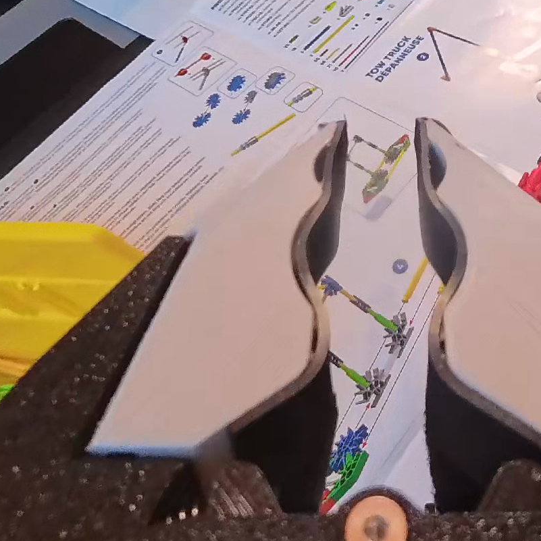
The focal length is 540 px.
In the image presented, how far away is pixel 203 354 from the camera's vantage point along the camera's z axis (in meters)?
0.08

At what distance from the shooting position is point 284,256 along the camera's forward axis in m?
0.09

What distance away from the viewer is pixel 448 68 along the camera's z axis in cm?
26.4

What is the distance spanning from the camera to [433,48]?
0.28m

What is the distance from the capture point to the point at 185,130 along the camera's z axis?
12.55 inches

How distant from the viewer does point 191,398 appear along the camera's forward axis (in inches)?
2.98

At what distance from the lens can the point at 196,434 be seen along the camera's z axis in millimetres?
72
